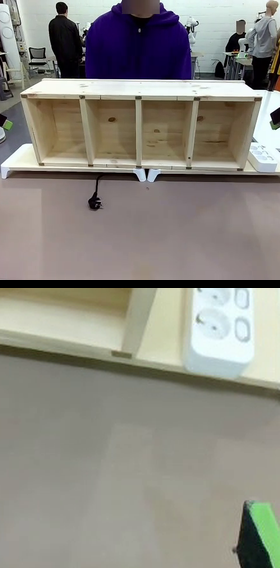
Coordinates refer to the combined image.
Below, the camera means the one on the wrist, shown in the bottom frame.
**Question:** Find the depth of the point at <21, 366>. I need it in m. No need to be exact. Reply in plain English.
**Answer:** The point at <21, 366> has a depth from the camera of 0.52 m.

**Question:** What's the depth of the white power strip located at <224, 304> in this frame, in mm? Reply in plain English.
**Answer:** From the viewpoint of this photo, the white power strip located at <224, 304> is 479 mm away.

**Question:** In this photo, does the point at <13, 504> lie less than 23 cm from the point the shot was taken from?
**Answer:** no

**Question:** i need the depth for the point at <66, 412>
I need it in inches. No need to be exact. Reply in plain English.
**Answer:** In camera coordinates, the point at <66, 412> has a depth of 20 in.

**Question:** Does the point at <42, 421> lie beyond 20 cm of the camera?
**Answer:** yes

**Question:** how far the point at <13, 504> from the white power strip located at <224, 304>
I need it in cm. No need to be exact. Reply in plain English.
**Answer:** Straight-line distance, the point at <13, 504> to the white power strip located at <224, 304>: 31 cm.

